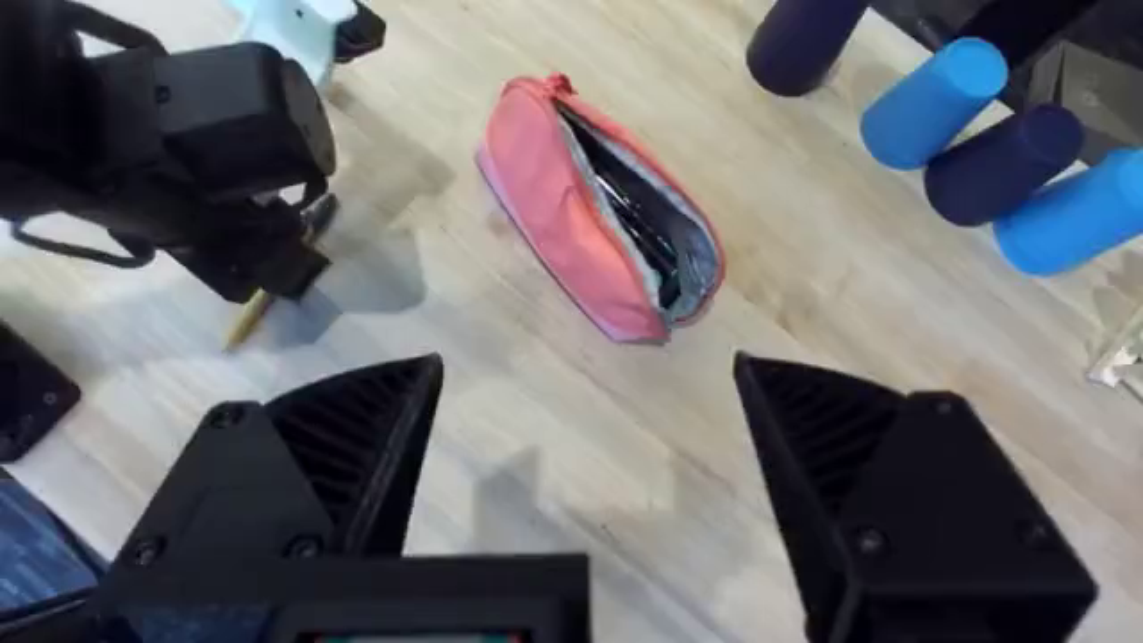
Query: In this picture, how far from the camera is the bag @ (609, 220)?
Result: Depth: 47.3 centimetres.
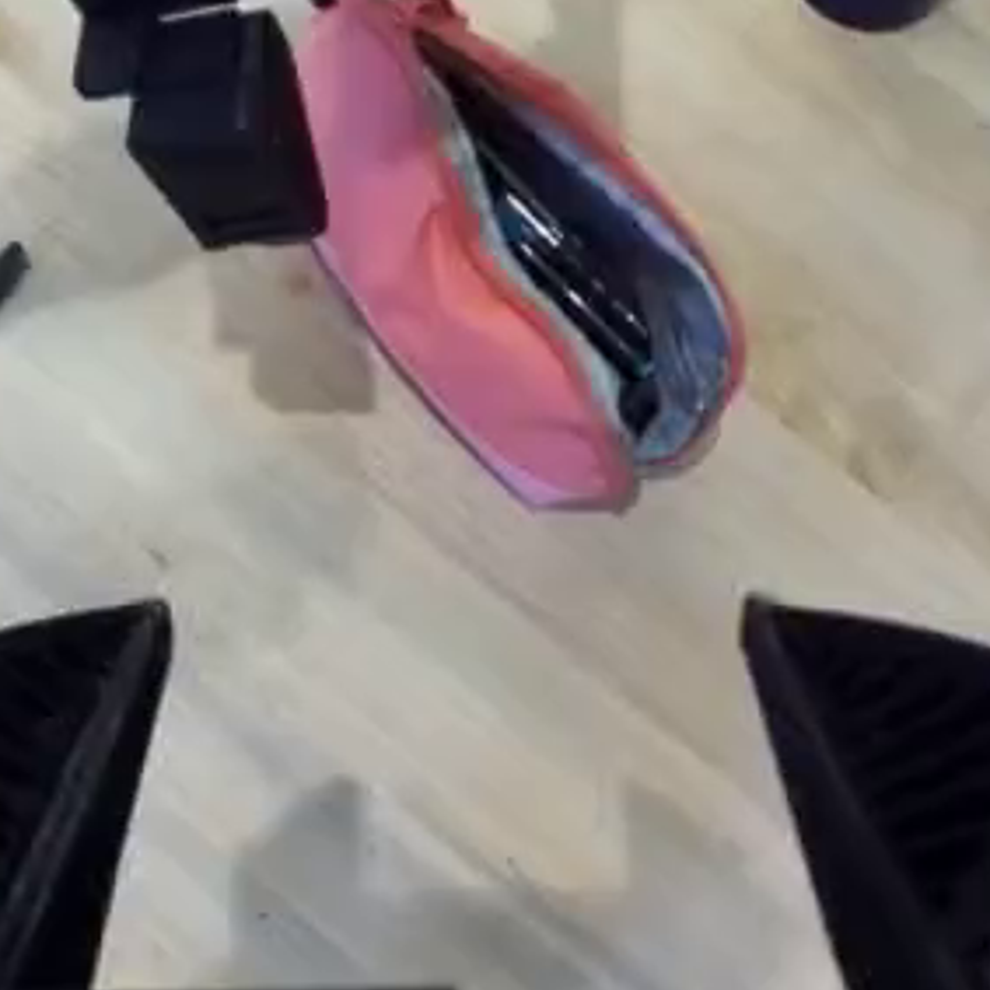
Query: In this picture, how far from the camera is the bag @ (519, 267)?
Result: Depth: 48.2 centimetres.
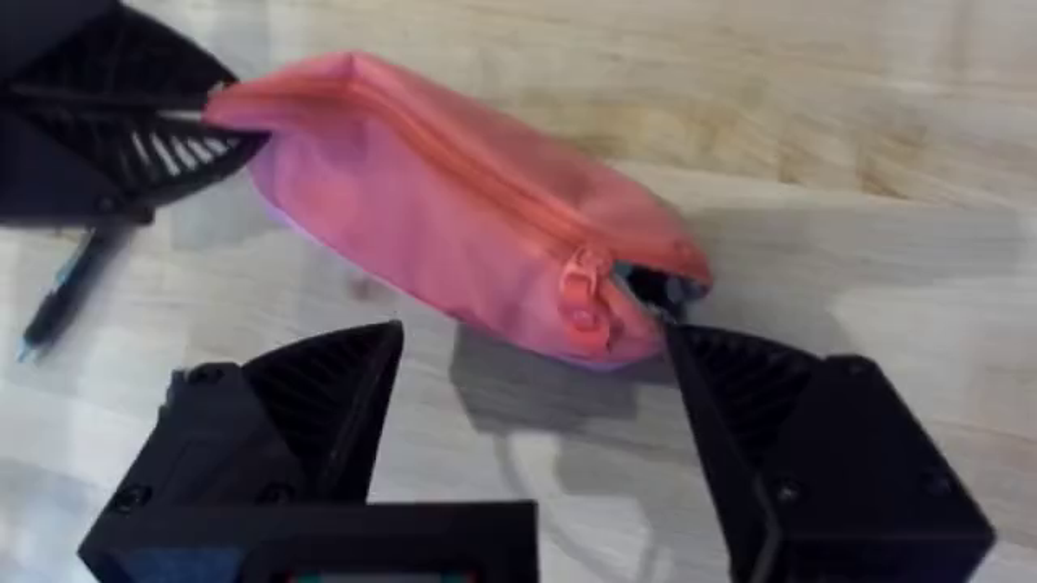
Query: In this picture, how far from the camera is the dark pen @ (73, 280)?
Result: Depth: 34.5 centimetres.
